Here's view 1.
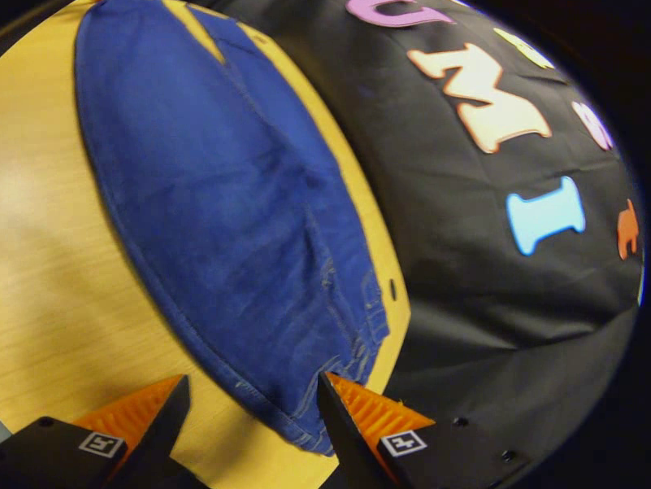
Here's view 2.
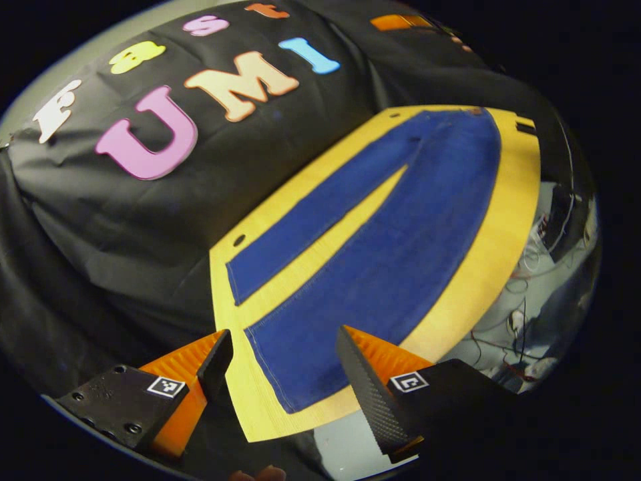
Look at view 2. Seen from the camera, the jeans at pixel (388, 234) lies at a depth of 32.3 cm.
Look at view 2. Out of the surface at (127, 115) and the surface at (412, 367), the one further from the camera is the surface at (127, 115).
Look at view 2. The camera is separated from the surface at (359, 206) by 42.4 cm.
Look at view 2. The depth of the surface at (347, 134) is 89.1 cm.
